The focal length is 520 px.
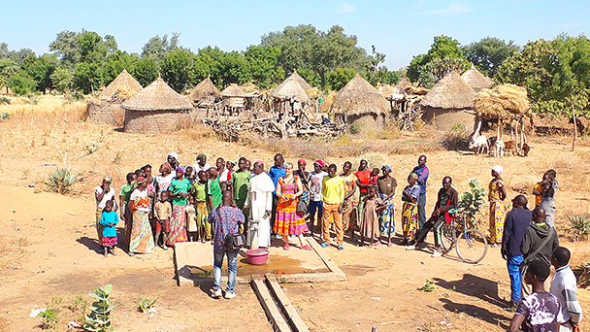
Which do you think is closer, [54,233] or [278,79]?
[54,233]

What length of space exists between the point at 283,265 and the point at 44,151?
540 inches

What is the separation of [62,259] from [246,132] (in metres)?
13.1

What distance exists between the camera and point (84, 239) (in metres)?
9.34

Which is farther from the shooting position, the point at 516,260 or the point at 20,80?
the point at 20,80

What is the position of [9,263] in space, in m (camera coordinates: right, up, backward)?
(-4.27, -1.46, -7.84)

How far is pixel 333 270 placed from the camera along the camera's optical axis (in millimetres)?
7453

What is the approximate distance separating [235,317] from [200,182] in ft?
9.90

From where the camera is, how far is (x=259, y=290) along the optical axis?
6.65 m

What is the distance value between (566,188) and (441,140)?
7.06 meters

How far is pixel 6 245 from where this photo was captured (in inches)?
343

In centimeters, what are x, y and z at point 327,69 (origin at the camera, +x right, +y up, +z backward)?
(367, 1088, -5856)

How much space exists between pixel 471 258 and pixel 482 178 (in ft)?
21.6

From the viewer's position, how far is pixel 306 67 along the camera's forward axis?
59945 millimetres

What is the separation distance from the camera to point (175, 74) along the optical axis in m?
43.4

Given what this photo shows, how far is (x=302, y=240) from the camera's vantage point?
8599 mm

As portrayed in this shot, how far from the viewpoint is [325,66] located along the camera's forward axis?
5844 cm

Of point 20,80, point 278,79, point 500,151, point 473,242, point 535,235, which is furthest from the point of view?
point 278,79

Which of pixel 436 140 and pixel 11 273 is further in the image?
pixel 436 140

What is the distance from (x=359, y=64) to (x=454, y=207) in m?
67.7

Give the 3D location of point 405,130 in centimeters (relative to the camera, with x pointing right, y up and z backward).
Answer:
(555, 178, -2609)

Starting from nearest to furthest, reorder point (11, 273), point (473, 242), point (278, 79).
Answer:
point (11, 273), point (473, 242), point (278, 79)

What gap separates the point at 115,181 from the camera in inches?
544
